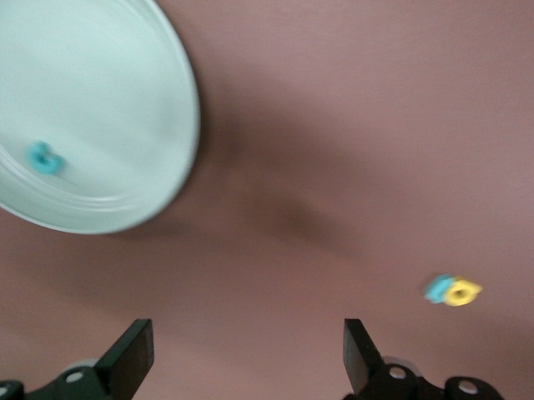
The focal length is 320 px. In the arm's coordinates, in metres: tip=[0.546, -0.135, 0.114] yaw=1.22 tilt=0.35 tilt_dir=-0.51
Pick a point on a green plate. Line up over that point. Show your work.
Green plate: at (125, 108)
Spot straight below the gripper: (264, 217)
Gap right in the image ≈ -0.101 m
Gap up in the image ≈ 0.091 m
Image right, in the arm's axes = (cos(yaw), sin(yaw)) = (cos(1.22), sin(1.22)) = (0.344, 0.939)
Image up, in the arm's axes = (-sin(yaw), cos(yaw)) = (-0.939, 0.344)
Move = gap right * image right + gap up * image up = -0.101 * (0.344, 0.939) + 0.091 * (-0.939, 0.344) = (-0.120, -0.064) m
Target = tip + move = (0.546, -0.135) + (-0.120, -0.064) = (0.426, -0.199) m
Distance to move = sqrt((-0.120)^2 + (-0.064)^2) = 0.136 m
Lined up to begin with (within 0.02 m)? 0.136 >= 0.02, so no
